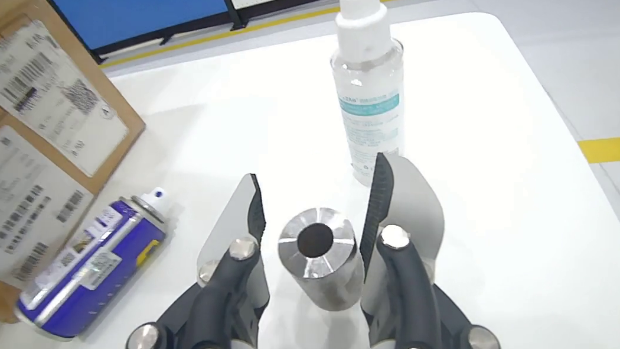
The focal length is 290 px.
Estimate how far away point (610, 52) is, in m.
1.159
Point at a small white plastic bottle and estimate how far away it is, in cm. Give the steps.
Location: (366, 62)
Endpoints: (332, 68), (403, 67)
Apparent size = √((403 - 332)² + (68 - 67)²) = 71 px
Physical size ≈ 3.8 cm
Depth = focal length · physical size / apparent size = 290 · 3.8 / 71 = 15.5 cm
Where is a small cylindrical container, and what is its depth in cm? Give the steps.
Location: (101, 257)
Endpoints: (72, 238), (124, 283)
Apparent size = √((124 - 72)² + (283 - 238)²) = 69 px
Physical size ≈ 4.6 cm
Depth = focal length · physical size / apparent size = 290 · 4.6 / 69 = 19.3 cm
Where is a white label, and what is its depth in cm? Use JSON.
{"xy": [25, 73], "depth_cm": 22.1}
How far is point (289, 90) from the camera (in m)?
0.319
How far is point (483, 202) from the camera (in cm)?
18.5
